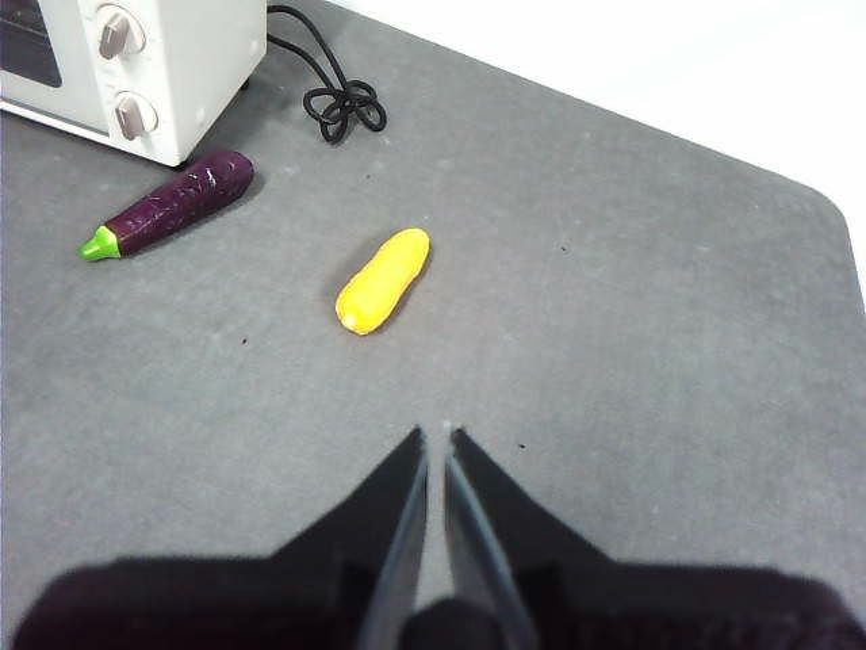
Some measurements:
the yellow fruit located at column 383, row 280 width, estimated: 4.2 centimetres
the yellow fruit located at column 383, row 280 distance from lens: 52.1 centimetres
